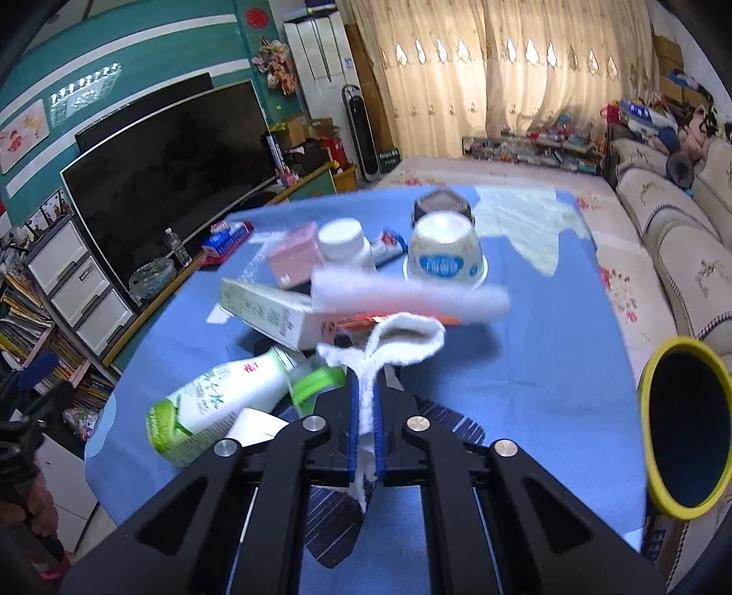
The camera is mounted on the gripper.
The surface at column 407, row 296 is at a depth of 0.183 m.
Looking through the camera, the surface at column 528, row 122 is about 1.902 m away.
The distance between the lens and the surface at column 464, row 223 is 0.271 m.
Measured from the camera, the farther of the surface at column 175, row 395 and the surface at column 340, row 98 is the surface at column 340, row 98.
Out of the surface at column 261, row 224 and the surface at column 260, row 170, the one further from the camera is the surface at column 260, row 170.
